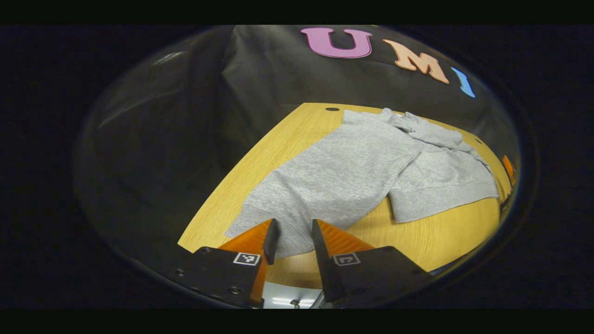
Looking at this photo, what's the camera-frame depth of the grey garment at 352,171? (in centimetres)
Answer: Around 19.5 cm.
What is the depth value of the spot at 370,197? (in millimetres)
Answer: 155 mm.
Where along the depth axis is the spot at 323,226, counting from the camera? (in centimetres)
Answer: The spot at 323,226 sits about 11.6 cm away.
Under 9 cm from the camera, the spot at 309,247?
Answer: no
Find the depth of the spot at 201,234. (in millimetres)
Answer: Around 134 mm.
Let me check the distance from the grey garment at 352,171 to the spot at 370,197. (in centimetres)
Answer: About 5.2 cm.
